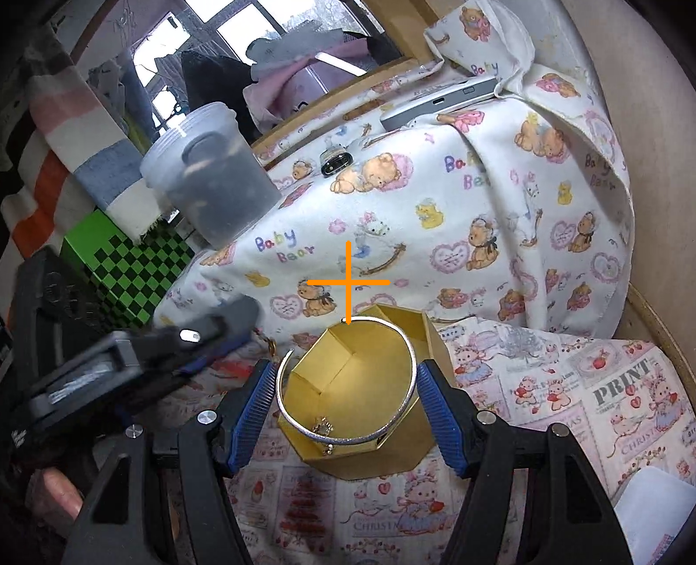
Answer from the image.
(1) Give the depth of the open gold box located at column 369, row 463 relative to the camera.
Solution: 0.123 meters.
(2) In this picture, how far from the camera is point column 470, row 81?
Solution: 0.137 meters.
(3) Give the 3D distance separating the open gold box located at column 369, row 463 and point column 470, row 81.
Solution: 0.253 meters.
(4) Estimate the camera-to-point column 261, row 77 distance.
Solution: 0.269 meters.
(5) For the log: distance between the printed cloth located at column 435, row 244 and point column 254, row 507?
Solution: 0.249 meters.
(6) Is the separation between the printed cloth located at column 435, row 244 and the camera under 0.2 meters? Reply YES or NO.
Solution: YES.
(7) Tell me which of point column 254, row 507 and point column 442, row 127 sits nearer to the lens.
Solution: Point column 442, row 127.
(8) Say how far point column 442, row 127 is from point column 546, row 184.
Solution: 0.080 meters.
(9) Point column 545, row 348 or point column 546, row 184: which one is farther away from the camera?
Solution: Point column 545, row 348.
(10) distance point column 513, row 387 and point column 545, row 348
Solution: 0.044 meters.
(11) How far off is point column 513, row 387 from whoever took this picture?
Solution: 0.145 meters.
